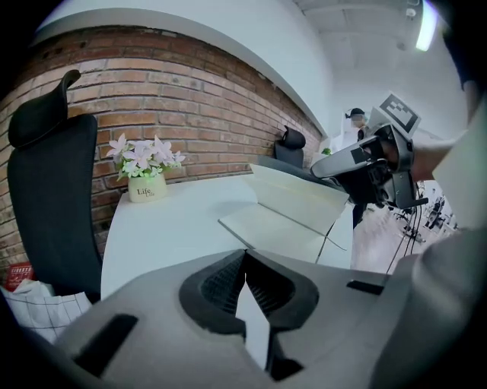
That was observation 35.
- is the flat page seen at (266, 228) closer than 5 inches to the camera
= no
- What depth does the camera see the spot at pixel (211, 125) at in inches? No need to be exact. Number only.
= 21
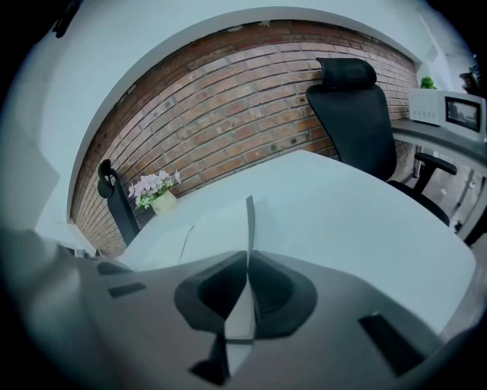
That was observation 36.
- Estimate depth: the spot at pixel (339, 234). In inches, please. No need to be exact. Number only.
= 5
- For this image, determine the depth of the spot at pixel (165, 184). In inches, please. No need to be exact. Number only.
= 17
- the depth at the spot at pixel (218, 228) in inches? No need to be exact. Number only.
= 9
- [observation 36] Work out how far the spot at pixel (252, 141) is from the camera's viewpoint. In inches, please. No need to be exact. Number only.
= 21
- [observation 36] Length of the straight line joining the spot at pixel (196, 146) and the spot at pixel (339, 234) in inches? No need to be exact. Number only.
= 24
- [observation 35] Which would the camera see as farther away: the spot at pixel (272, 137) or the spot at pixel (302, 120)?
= spot at pixel (302, 120)
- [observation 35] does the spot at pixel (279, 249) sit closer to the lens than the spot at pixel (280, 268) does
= no
